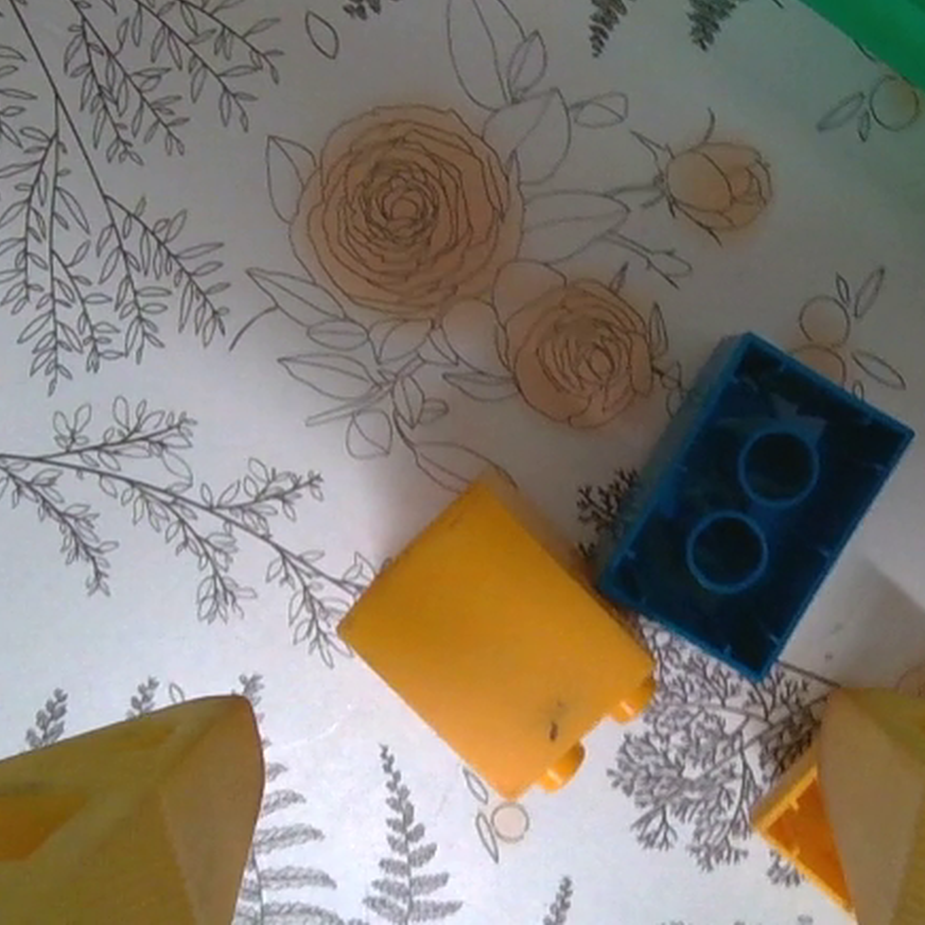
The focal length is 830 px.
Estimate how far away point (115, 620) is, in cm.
15.7
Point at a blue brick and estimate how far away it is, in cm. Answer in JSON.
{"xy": [758, 503], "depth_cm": 13.4}
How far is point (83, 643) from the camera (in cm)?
15.7
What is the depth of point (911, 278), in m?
0.152
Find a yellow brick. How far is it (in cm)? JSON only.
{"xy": [493, 639], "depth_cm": 12.5}
